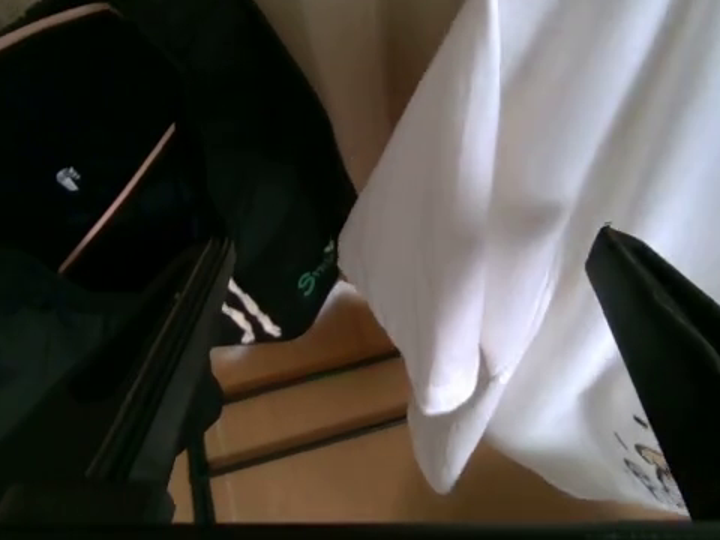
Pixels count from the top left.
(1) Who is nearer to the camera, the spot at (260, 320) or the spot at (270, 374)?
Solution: The spot at (260, 320).
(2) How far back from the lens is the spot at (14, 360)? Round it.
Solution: Approx. 30 centimetres.
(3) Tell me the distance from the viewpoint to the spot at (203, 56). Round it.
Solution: Approx. 35 centimetres.
